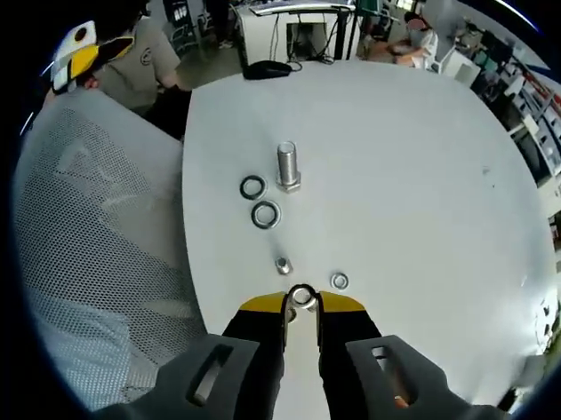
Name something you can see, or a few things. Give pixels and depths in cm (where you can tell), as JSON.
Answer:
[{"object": "small silver washer", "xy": [303, 297]}, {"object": "grey mesh chair", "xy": [94, 263]}, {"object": "dark washer", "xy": [253, 186], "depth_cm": 24.2}, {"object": "large threaded bolt", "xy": [289, 165], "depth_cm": 19.3}, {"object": "white table", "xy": [413, 175], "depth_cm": 23.4}, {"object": "small stud", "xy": [282, 265], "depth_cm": 18.8}]

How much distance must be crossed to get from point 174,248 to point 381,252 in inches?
11.02

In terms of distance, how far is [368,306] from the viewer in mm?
175

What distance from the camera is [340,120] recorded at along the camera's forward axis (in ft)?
0.927

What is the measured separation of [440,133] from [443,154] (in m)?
0.072

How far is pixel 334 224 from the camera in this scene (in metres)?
0.215

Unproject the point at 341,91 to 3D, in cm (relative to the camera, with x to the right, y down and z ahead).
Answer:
(12.3, -25.0, 32.0)

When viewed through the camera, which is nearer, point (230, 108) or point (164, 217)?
point (164, 217)

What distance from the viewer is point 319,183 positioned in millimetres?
237

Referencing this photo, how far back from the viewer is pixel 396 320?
16.3 cm

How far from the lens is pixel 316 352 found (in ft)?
0.526

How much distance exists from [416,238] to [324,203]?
0.444 feet

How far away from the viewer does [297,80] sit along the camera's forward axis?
0.343 meters

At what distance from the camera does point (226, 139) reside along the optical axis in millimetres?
281

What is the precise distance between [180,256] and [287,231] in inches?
6.55

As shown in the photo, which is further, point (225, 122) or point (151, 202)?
point (225, 122)

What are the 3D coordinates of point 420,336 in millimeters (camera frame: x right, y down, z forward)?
(175, 165, 147)

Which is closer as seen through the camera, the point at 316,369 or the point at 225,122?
the point at 316,369
